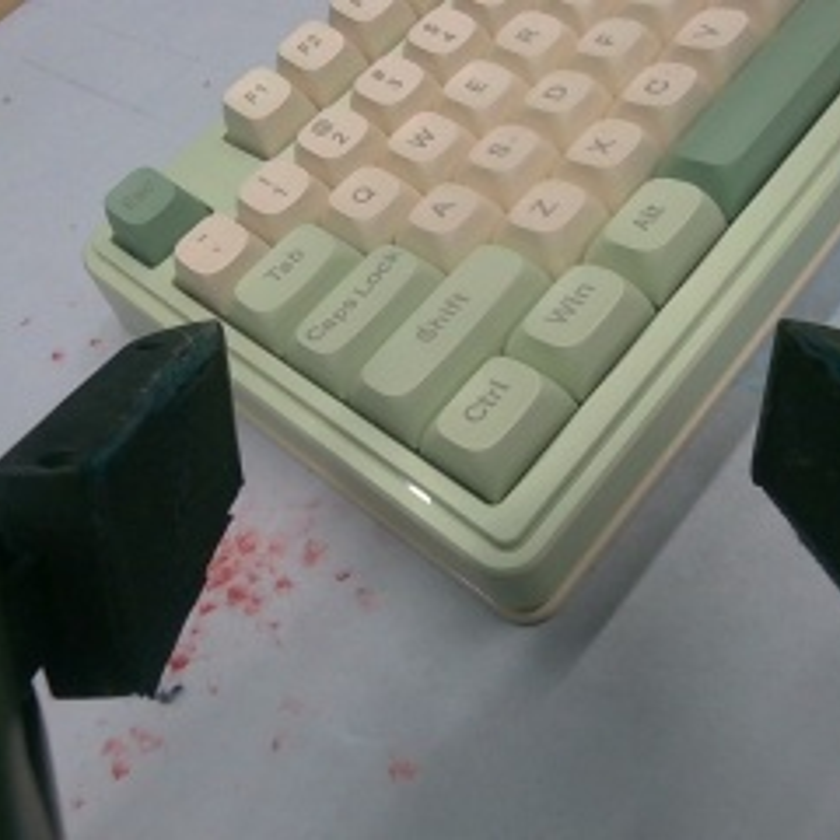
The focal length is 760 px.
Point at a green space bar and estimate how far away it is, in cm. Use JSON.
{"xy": [733, 148], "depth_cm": 14.1}
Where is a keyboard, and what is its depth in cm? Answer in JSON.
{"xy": [502, 211], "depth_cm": 15.4}
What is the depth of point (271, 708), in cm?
13.9
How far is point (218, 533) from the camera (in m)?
0.10
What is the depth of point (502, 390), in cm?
12.7
